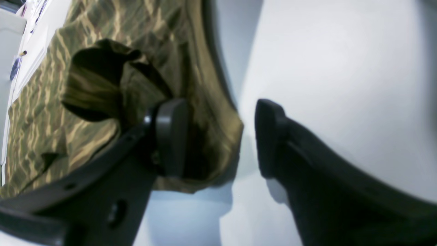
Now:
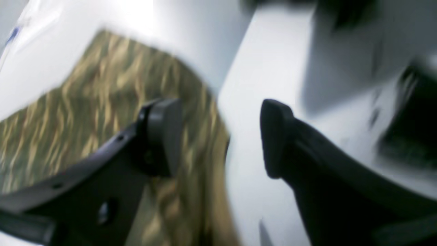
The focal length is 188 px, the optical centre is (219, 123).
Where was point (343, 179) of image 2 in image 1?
on the gripper
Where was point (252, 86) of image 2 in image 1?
[312, 103]
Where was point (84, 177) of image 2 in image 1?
on the gripper
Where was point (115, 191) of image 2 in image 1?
on the gripper
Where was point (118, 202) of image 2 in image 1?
on the gripper
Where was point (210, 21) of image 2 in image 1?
out of view
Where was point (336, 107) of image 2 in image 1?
out of view
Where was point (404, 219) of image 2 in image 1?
on the gripper
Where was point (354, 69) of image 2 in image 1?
out of view
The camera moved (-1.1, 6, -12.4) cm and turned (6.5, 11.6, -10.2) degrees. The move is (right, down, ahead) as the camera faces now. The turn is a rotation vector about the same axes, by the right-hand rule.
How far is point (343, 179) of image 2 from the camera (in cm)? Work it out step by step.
In image 1: it moves with the camera, so can't triangulate
Depth by eye: about 5.5 cm
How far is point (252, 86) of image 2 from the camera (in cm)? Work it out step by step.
In image 1: (312, 103)
Lens distortion: small
With the camera's turn undone = (312, 103) rotated by (-6.5, -11.6, 10.2) degrees = (269, 137)
Shift in y = 137 - 86 = 51 px
Pixels from centre = 137 - 123 = 14 px
Depth = (focal length * move down - pixels from centre * move ahead) / shift = (188 * 6 - 14 * (-12.4)) / 51 = (1128 - (-173.6)) / 51 = 1301.6 / 51 = 25.5 cm
